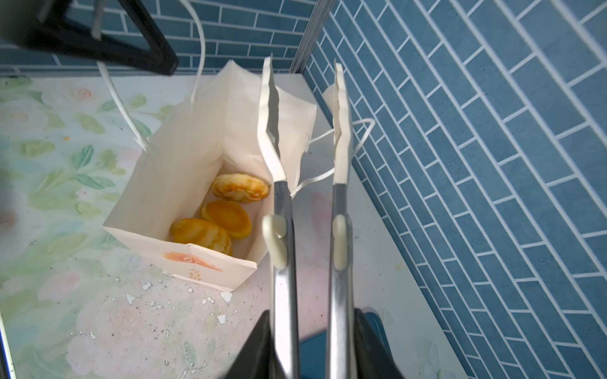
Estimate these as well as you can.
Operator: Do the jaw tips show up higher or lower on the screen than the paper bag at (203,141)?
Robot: In the picture, the jaw tips appear lower than the paper bag at (203,141).
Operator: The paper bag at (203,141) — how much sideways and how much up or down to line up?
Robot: Just 13.7 centimeters left and 2.3 centimeters up.
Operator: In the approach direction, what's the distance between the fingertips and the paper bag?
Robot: About 22.7 centimeters.
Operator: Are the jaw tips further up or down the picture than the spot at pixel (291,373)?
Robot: The jaw tips are further up in the picture.
